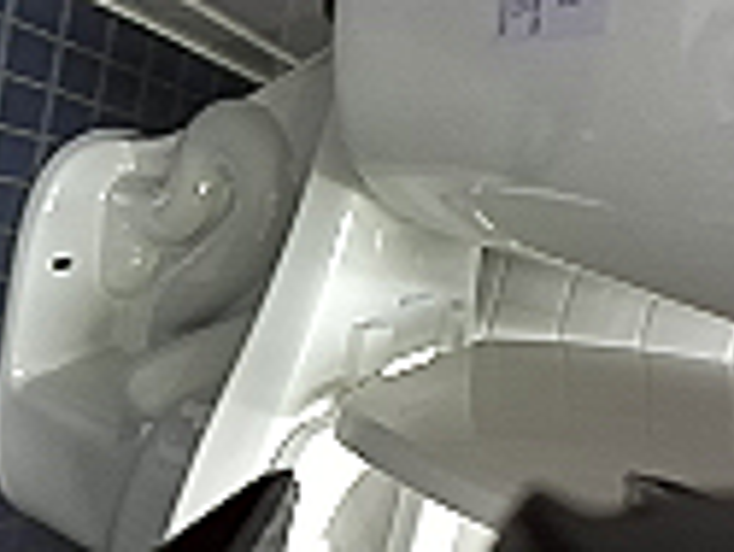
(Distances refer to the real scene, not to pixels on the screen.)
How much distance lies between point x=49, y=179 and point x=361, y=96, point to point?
Around 16.3 in
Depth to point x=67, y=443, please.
Around 20.7 in
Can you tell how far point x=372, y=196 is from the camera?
Around 14.8 in
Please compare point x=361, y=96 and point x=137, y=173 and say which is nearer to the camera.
Point x=361, y=96
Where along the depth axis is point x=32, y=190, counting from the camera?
Around 21.3 in
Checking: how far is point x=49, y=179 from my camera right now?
Around 21.7 in
